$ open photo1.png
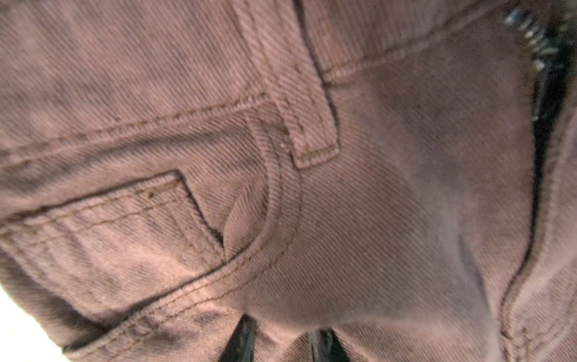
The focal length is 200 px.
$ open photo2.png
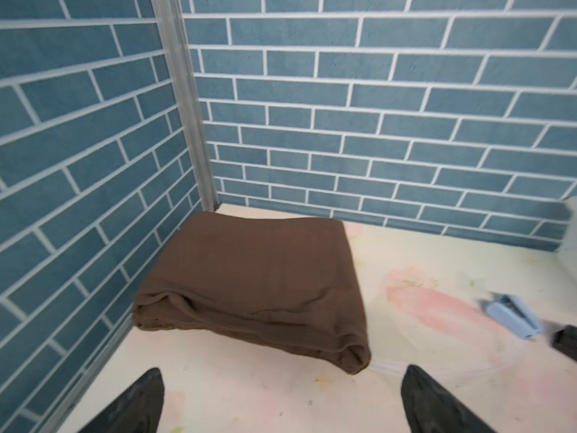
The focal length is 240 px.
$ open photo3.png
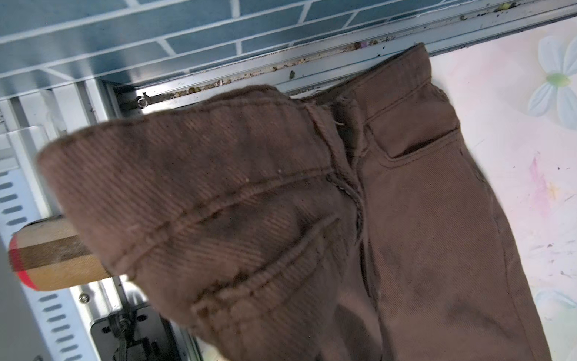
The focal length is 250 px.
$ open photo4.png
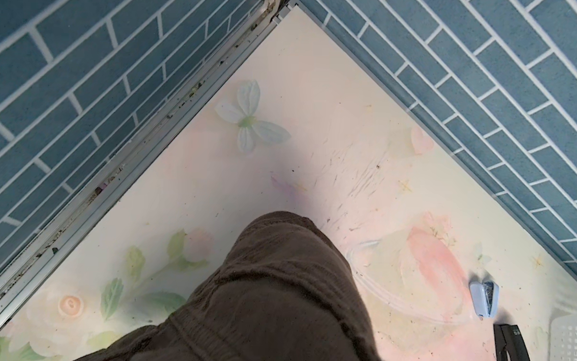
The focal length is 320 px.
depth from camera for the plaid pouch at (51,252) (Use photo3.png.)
The plaid pouch at (51,252) sits about 20.5cm away.
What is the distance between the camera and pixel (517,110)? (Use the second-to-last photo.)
30.9cm, roughly.
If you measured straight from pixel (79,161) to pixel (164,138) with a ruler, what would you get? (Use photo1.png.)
2.8cm or so.
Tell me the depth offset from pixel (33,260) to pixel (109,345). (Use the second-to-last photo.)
3.2cm.
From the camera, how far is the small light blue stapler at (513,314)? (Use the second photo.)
That's 36.4cm.
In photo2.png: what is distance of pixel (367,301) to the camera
I'd estimate 40.2cm.
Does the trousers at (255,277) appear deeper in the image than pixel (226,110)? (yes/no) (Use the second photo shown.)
No
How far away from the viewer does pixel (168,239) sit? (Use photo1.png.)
Its depth is about 7.5cm.
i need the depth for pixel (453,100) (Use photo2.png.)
The depth is 42.8cm.
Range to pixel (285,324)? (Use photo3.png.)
About 8.1cm from the camera.
